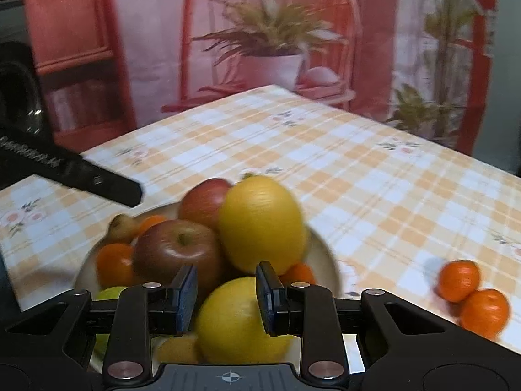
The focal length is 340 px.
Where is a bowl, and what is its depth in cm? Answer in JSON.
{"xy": [319, 257], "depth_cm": 25.2}
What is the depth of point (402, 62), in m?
0.75
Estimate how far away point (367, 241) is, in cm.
29.2
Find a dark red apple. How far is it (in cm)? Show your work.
Position in the image: (172, 245)
Edge pixels: (136, 241), (223, 268)
Size in pixels = sqrt((223 - 136)^2 + (268 - 241)^2) = 91 px
True size ≈ 6.0 cm
Distance = focal length * true size / size in pixels = 340 * 6.0 / 91 = 22.4 cm
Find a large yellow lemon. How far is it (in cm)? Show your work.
Position in the image: (260, 218)
Edge pixels: (244, 179), (279, 274)
Size in pixels = sqrt((279 - 244)^2 + (274 - 179)^2) = 101 px
True size ≈ 6.2 cm
Distance = focal length * true size / size in pixels = 340 * 6.2 / 101 = 20.9 cm
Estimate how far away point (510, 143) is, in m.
1.15
